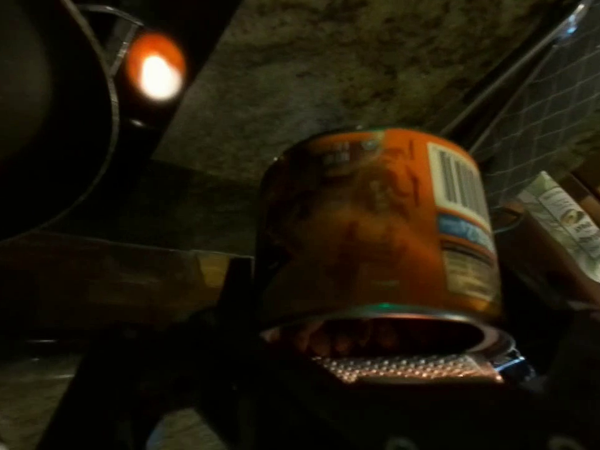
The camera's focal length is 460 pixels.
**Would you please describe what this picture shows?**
A dim, blurry view shows an open can with a barcode on its label, with a dark round pan, a glowing light and a speckled surface nearby.

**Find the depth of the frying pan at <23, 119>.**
The frying pan at <23, 119> sits about 26.9 cm away.

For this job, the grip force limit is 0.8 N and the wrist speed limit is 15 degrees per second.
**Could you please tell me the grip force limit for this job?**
The grip force limit is 0.8 N.

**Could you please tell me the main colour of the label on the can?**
The can's label is mainly orange.

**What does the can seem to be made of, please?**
Metal, with a printed label

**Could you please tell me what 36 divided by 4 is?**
36 divided by 4 is 9.

